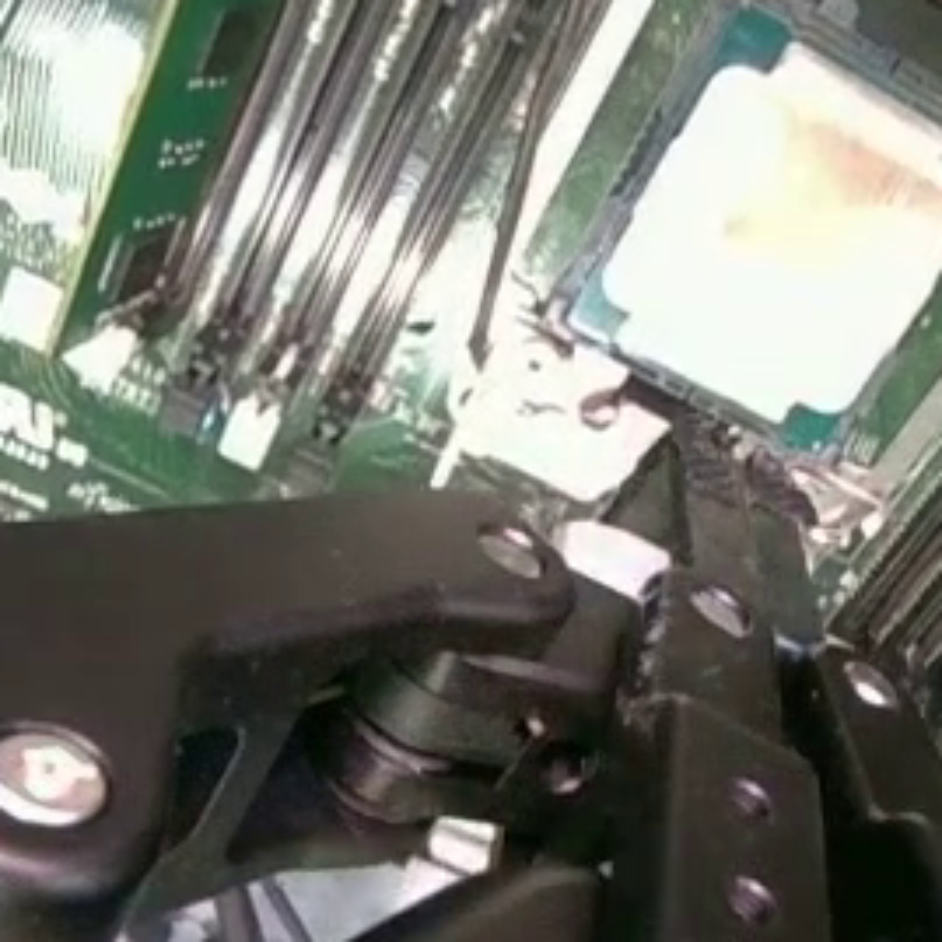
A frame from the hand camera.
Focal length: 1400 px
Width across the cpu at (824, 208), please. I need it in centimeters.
Approx. 4.3 centimeters.
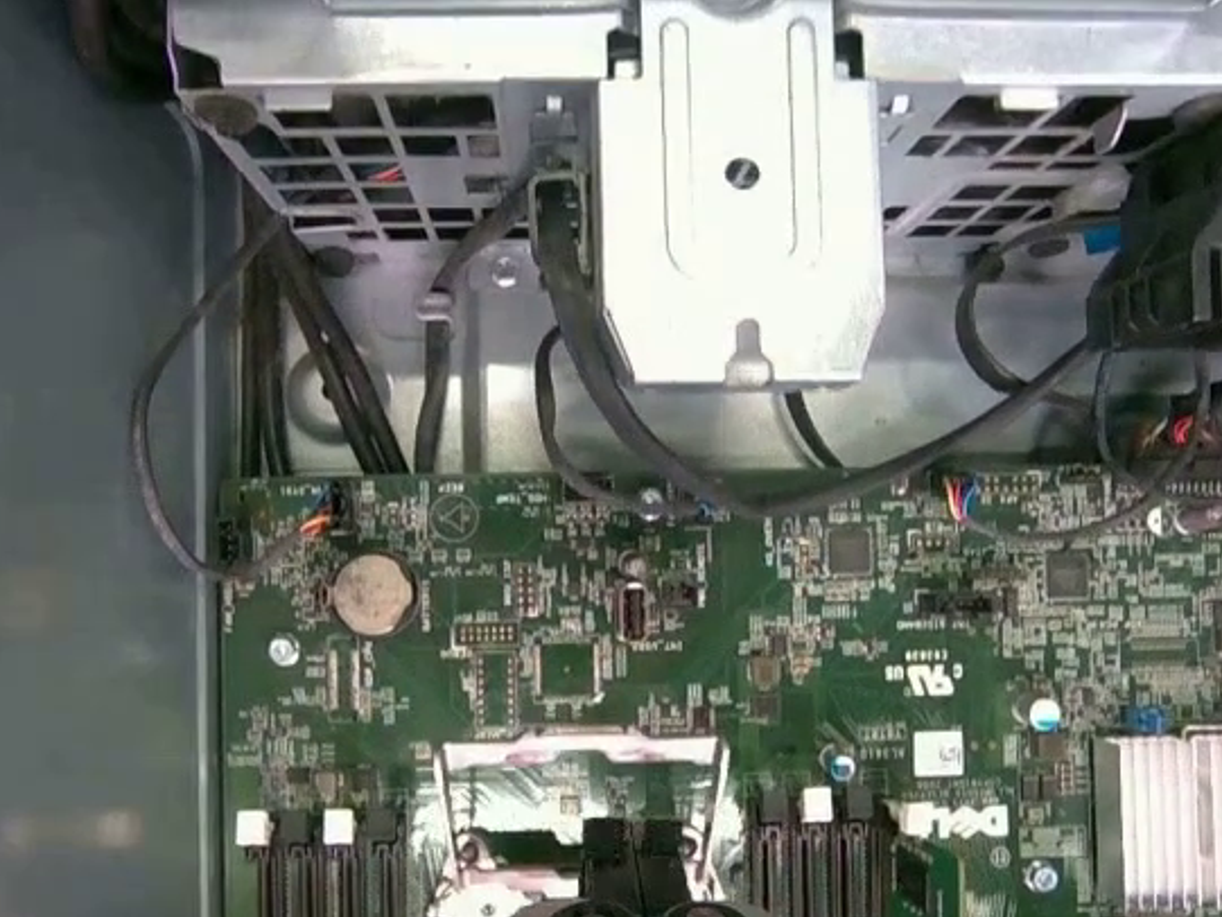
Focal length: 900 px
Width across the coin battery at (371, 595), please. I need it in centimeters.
Approx. 2.0 centimeters.
